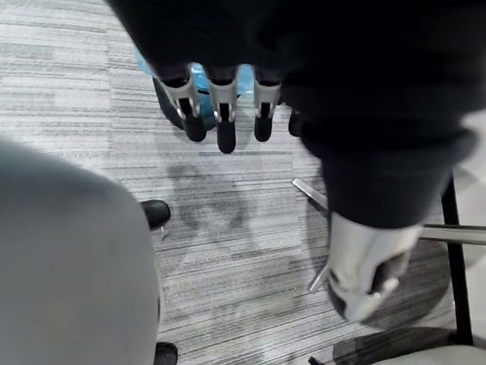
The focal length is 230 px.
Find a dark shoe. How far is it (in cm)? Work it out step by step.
Position in the image: (157, 212)
Edges: (153, 200), (162, 225)
Apparent size = √((162 - 153)² + (225 - 200)²) = 27 px
Real size ≈ 6.2 cm
Distance from the camera = focal length · real size / apparent size = 230 · 6.2 / 27 = 52.8 cm
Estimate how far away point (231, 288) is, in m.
0.600
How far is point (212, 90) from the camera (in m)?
0.126
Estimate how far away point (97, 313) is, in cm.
11.7
